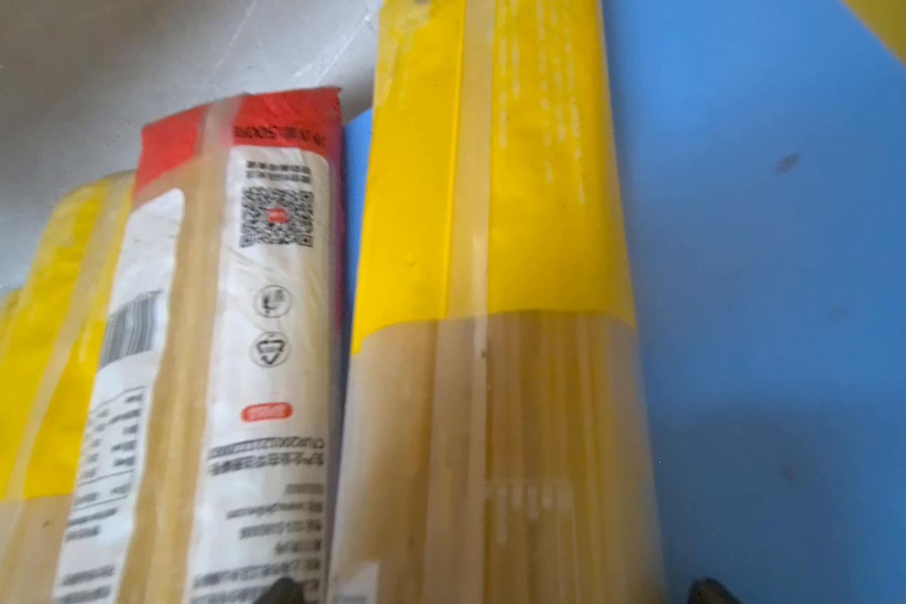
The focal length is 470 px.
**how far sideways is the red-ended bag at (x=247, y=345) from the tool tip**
Should be 7.3 centimeters to the left.

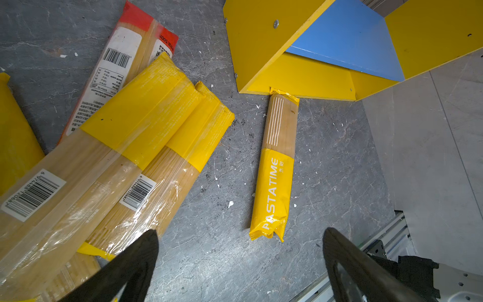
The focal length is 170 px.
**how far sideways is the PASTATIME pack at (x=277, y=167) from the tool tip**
Should be 7.6 centimeters to the right.

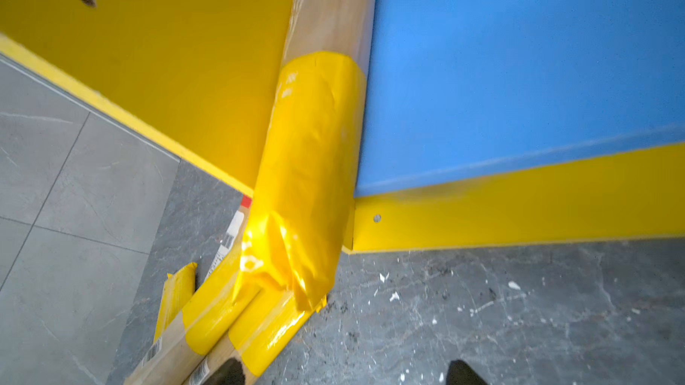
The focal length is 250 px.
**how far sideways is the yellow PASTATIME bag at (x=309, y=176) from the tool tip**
Should be 1.9 centimeters to the left.

